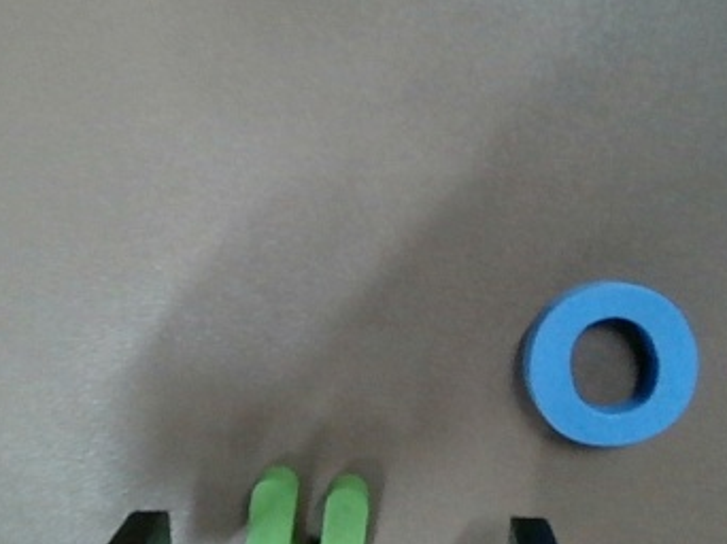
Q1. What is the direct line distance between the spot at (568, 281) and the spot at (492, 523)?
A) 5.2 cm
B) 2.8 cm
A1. A

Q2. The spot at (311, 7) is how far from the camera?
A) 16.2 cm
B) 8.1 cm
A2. A

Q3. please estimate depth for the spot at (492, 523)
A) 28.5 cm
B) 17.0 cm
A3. B

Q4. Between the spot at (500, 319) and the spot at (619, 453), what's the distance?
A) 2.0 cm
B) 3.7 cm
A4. B

